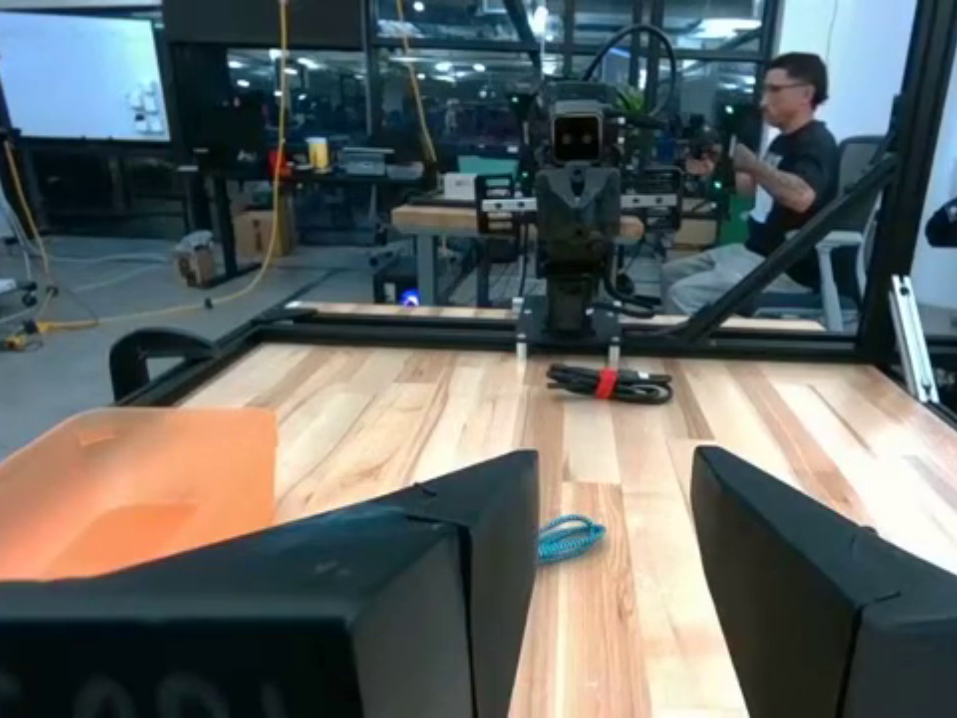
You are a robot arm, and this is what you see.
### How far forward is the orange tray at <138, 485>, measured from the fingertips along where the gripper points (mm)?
It's 271mm.

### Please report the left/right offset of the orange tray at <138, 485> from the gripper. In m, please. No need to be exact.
From here, 0.28m to the left.

